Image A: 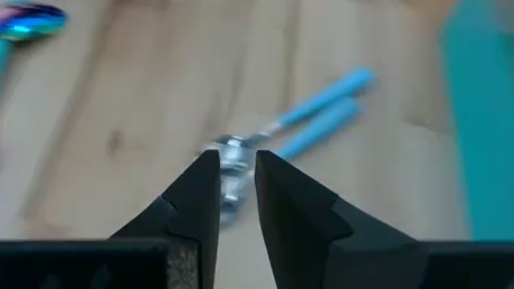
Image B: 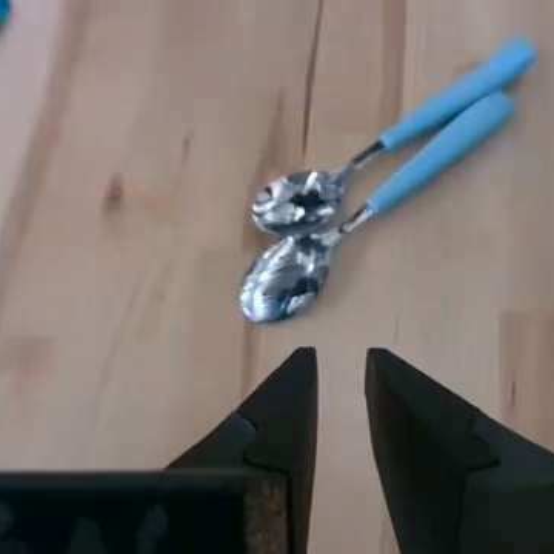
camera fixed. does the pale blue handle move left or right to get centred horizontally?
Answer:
left
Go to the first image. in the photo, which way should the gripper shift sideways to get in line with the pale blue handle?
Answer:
right
